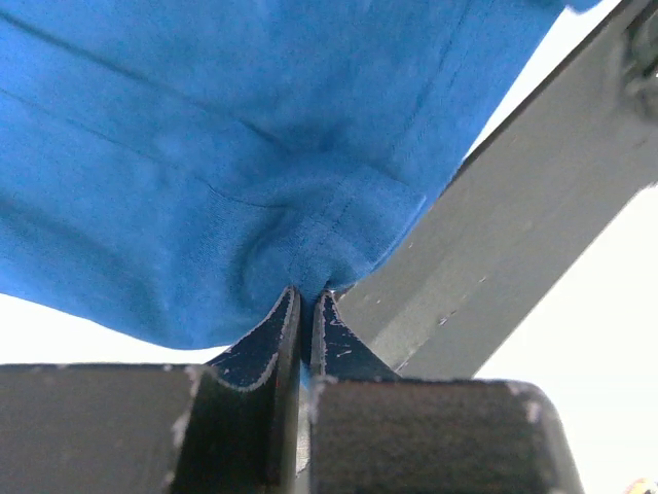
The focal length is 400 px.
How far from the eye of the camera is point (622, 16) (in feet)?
0.75

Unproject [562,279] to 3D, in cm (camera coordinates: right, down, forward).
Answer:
(16.2, 2.1, 27.5)

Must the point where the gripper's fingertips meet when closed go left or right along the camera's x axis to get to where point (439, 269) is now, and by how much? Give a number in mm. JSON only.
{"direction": "right", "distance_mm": 70}

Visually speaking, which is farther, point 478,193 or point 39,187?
point 478,193

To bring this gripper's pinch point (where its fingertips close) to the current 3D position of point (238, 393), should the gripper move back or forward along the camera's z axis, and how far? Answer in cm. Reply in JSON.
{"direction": "back", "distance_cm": 10.7}

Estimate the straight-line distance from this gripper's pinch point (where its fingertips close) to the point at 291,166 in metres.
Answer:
0.06

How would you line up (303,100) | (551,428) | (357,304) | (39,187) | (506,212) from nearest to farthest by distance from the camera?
1. (551,428)
2. (39,187)
3. (303,100)
4. (357,304)
5. (506,212)

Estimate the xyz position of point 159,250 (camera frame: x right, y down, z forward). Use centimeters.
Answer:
(-6.7, 0.0, 16.0)

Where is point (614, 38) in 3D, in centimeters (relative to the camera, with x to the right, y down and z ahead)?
(16.7, -12.3, 23.2)

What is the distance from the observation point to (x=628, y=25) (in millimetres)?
233

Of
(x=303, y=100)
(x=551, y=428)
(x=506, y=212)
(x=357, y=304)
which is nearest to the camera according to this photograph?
(x=551, y=428)

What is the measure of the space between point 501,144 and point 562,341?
0.546ft

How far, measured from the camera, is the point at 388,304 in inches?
8.78

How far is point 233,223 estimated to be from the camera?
0.16 m

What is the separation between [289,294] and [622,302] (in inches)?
11.97

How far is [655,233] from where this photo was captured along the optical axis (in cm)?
30.3

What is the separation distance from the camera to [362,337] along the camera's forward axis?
0.731 ft

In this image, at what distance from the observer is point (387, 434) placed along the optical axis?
30 millimetres

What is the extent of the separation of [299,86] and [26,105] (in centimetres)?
10.0

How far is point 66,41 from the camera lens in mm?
138

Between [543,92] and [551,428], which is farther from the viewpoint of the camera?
[543,92]

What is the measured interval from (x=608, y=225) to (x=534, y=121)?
109 mm

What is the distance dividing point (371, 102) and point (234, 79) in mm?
57

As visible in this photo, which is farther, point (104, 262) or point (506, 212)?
point (506, 212)

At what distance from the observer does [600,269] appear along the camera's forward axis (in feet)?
0.95

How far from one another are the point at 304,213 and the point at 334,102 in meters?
0.06

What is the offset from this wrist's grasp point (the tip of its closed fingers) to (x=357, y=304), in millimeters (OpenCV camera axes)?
(22, 11, 66)
